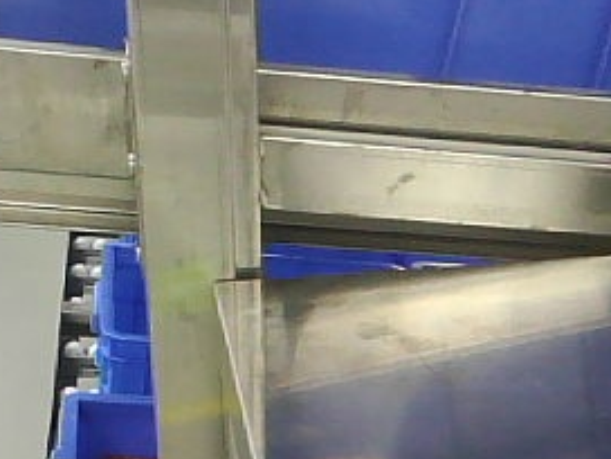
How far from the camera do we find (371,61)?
69.8cm

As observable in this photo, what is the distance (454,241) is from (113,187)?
0.620 ft

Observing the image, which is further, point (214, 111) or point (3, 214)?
point (3, 214)

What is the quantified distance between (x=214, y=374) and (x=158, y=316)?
0.146 feet

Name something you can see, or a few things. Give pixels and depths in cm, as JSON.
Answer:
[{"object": "steel post", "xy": [194, 106], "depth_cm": 55.2}]

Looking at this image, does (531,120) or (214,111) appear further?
(531,120)

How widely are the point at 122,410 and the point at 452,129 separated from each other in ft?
1.721

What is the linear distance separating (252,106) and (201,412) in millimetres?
168

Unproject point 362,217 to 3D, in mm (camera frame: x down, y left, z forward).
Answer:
(-6, -30, 598)

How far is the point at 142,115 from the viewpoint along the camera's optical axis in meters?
0.551

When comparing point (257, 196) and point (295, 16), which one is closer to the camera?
point (257, 196)

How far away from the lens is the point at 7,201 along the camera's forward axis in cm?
61.6

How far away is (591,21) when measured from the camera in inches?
28.22

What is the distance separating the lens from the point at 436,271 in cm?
58.2

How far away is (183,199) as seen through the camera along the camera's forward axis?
566 millimetres

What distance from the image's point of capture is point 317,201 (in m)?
0.586

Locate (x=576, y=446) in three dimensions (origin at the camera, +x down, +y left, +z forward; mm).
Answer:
(78, -96, 409)

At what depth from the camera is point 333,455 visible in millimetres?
401
